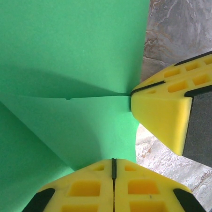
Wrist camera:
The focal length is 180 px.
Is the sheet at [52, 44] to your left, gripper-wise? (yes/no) Yes.
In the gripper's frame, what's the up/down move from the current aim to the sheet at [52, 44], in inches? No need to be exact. Up 2 in.
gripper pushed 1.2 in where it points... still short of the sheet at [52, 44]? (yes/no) No.
